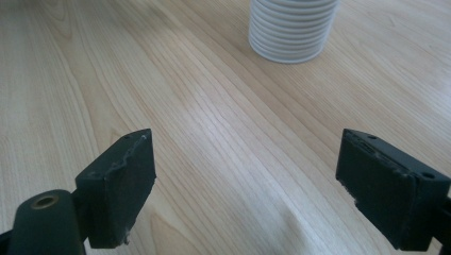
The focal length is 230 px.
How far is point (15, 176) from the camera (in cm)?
15.6
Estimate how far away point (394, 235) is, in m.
0.068
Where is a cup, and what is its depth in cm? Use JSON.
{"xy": [290, 23], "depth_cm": 17.5}
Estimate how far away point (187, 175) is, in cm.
15.3
